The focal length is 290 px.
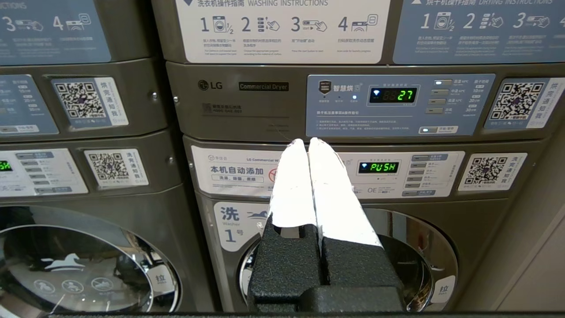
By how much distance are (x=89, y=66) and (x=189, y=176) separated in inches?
10.68

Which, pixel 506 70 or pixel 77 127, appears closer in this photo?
pixel 506 70

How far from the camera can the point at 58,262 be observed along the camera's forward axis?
2.288 feet

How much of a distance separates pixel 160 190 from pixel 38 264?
416 mm

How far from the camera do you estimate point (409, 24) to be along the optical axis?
38.0 cm

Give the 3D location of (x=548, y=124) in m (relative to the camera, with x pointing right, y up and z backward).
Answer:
(0.449, 0.057, -0.485)

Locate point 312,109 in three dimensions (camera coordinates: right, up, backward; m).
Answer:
(0.045, 0.077, -0.449)

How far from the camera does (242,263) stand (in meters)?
0.67

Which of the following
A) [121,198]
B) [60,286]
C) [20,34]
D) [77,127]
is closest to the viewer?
[20,34]

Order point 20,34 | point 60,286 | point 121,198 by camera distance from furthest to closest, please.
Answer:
point 60,286 → point 121,198 → point 20,34

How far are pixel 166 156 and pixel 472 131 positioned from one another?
55.2 cm

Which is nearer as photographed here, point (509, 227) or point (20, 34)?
point (20, 34)

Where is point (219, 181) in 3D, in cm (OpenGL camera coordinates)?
(-12.3, -4.3, -54.5)

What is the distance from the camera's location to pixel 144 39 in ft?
1.49

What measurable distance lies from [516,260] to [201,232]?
0.74 meters

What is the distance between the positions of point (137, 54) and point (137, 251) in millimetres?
462

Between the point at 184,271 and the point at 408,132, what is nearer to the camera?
the point at 408,132

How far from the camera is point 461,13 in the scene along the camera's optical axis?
0.37 metres

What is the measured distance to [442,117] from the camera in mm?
453

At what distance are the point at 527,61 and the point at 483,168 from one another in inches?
7.67

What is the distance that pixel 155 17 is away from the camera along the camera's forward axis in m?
0.42

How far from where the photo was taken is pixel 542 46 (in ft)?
1.33

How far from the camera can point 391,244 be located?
2.063ft
